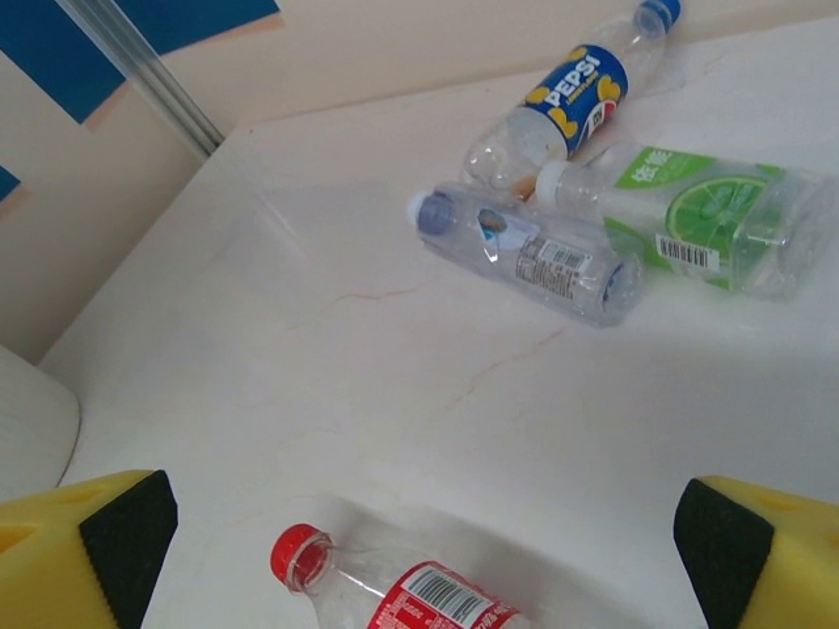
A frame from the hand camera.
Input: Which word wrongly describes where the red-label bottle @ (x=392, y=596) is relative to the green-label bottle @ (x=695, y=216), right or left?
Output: right
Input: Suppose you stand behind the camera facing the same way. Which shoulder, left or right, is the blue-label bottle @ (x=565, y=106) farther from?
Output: left
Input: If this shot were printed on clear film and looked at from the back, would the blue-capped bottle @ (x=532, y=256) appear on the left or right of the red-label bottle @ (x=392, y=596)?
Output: left
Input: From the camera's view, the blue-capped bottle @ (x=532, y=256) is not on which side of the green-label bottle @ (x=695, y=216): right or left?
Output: right
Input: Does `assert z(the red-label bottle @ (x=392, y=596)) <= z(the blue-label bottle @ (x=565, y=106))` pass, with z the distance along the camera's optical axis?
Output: yes
